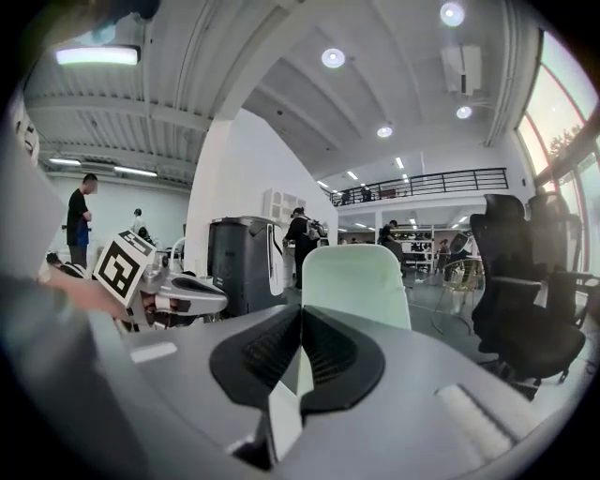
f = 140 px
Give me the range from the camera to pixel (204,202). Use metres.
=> Roughly 1.3 metres
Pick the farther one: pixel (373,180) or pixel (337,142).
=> Pixel (373,180)
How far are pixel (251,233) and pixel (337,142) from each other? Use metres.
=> Roughly 6.6 metres
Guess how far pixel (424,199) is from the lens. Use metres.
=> Roughly 3.8 metres
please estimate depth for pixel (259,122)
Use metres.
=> Roughly 2.5 metres
